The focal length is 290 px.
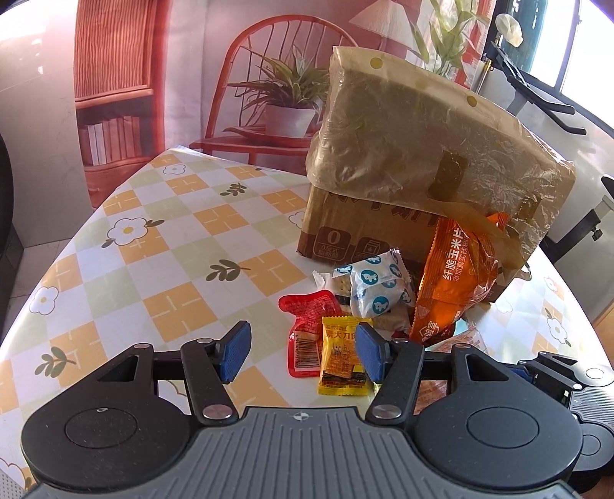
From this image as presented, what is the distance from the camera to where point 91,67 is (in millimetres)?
357

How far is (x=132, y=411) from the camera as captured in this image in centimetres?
5.4

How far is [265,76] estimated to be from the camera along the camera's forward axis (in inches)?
22.23

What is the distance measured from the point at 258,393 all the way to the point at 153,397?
0.164m

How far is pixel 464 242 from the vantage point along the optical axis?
0.677ft

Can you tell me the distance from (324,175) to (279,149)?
515 mm

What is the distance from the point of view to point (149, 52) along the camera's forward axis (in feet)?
1.318

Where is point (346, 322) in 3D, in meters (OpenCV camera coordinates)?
(0.039, 0.053, 0.242)

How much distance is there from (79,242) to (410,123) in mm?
387

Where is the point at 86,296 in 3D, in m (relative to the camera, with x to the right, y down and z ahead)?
(-0.218, 0.036, 0.230)

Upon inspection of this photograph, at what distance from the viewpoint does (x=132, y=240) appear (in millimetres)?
300

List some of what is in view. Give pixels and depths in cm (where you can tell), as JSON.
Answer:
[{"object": "exercise bike", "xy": [525, 88]}, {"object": "white-and-blue packet", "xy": [378, 291], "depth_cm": 25.2}, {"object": "yellow packet", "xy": [341, 357], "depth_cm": 22.5}, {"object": "plastic-lined cardboard box", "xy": [422, 153], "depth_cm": 22.8}, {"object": "flowered table", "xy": [172, 269], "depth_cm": 28.3}, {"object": "red sachet", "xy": [307, 330], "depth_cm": 24.6}]

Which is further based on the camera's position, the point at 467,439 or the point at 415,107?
the point at 415,107

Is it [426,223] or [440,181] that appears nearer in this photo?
[440,181]

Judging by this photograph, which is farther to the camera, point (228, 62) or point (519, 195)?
point (228, 62)

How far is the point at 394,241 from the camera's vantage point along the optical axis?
298mm

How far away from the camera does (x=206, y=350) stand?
0.313 ft

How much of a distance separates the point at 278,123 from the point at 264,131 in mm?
41
